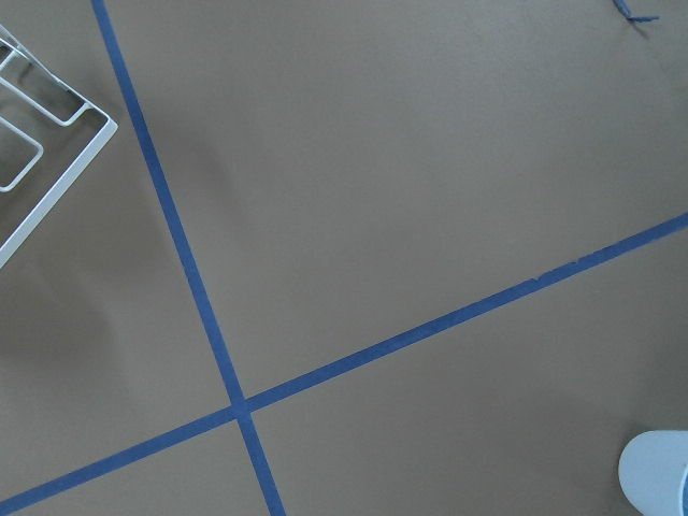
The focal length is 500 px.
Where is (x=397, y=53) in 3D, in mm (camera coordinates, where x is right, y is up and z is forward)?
(43, 168, 405)

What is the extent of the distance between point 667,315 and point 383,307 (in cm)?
20.8

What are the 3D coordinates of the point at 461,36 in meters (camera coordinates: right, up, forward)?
(0.096, 0.184, 0.408)

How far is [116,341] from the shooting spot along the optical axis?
36.4 centimetres

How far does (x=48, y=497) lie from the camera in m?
0.345

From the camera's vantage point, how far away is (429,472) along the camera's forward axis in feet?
1.138

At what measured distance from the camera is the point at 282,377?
35.9 cm

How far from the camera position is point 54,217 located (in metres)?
0.380

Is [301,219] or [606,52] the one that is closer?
[301,219]

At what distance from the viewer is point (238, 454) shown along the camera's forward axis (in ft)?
1.148

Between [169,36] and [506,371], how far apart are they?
14.70 inches

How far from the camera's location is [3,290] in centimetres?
37.1

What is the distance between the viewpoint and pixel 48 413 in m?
0.355

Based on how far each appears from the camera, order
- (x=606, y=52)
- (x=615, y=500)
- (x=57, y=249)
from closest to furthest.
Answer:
1. (x=615, y=500)
2. (x=57, y=249)
3. (x=606, y=52)

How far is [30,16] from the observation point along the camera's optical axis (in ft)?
1.351

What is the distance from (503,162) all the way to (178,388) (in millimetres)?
296

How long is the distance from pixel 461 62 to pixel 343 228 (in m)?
0.167

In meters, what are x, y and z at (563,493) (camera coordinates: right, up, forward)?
(0.151, -0.161, 0.344)

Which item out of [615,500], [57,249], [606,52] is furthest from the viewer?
[606,52]

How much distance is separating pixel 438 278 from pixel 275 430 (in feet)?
0.525

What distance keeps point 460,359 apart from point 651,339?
141 mm

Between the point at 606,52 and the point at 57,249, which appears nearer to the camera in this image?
the point at 57,249
